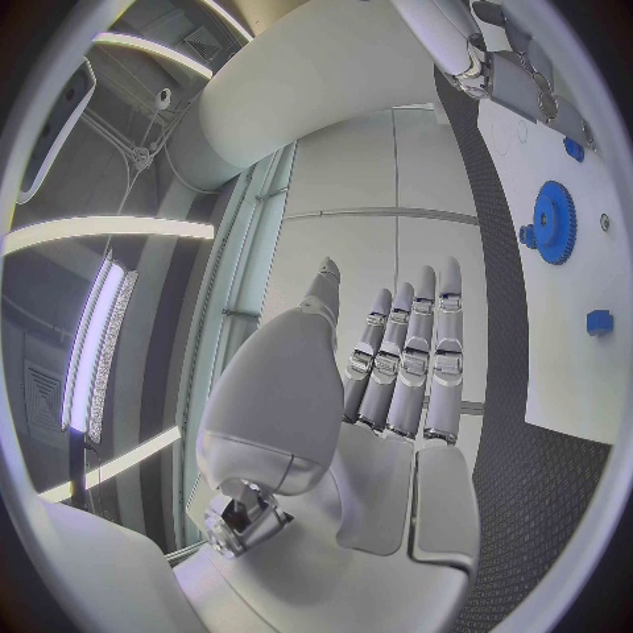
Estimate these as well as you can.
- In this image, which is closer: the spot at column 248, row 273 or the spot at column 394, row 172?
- the spot at column 394, row 172
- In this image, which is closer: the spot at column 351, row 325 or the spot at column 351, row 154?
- the spot at column 351, row 325
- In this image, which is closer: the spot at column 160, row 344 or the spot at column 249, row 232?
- the spot at column 160, row 344
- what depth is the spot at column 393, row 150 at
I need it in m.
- 1.028 m
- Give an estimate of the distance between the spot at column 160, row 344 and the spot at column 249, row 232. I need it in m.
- 1.454 m
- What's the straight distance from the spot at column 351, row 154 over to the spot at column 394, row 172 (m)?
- 0.385 m
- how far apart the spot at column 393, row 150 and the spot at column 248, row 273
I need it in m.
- 1.713 m
